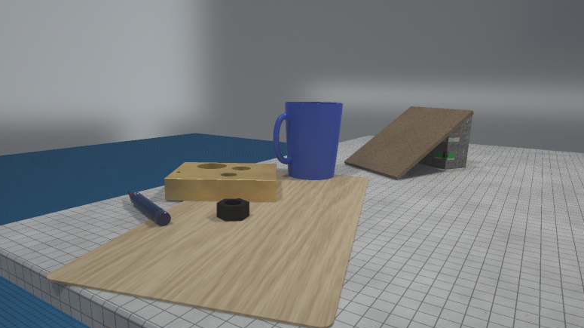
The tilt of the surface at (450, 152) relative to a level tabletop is 90 degrees.
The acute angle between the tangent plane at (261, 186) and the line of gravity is 0 degrees.
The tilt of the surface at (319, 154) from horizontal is 85 degrees.
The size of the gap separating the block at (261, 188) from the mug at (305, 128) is 2.0 centimeters.
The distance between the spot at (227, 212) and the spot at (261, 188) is 8.7 centimeters.
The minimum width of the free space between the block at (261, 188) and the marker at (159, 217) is 2.9 centimeters.
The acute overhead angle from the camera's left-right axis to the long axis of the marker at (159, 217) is 52 degrees.
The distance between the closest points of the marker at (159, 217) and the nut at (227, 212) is 5.2 centimeters.
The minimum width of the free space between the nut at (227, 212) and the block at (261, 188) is 4.5 centimeters.
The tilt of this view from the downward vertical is 79 degrees.
